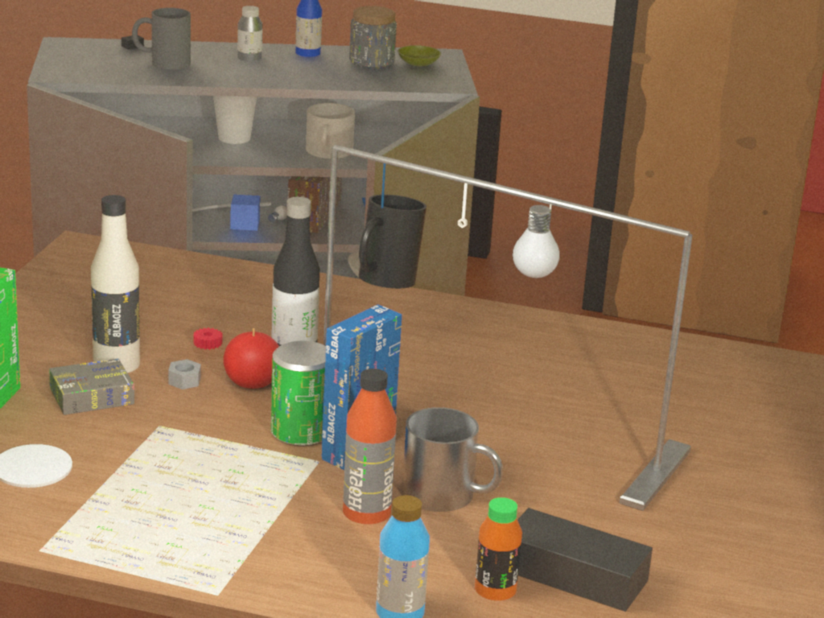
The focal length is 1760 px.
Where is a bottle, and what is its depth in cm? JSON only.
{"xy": [499, 551], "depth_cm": 184.3}
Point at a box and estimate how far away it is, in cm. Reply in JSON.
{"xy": [91, 386], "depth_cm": 217.8}
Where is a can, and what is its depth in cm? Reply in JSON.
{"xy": [298, 393], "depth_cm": 209.9}
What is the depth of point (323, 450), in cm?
210.2
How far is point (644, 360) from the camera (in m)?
2.393
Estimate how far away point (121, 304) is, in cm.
223.1
